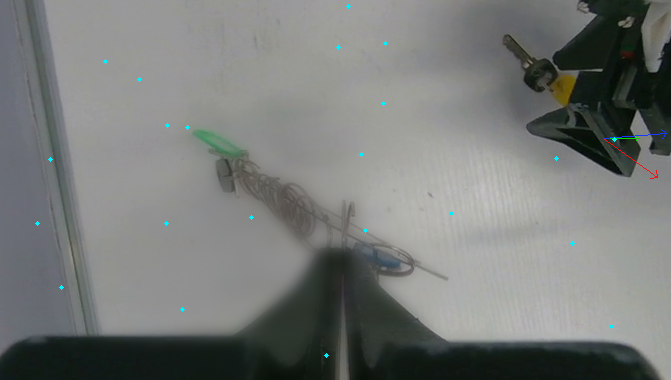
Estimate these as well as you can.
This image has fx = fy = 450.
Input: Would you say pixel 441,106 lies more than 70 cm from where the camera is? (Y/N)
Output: N
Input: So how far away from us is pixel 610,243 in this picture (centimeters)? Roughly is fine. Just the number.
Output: 36
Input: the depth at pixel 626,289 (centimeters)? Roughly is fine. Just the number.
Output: 36
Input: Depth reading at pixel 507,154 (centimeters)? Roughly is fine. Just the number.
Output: 36
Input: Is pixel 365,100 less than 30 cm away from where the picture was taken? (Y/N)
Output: N
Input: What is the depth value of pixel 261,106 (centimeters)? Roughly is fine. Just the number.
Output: 38
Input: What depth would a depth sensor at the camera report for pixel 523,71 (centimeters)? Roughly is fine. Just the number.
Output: 36
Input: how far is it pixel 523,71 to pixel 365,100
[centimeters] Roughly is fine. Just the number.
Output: 13
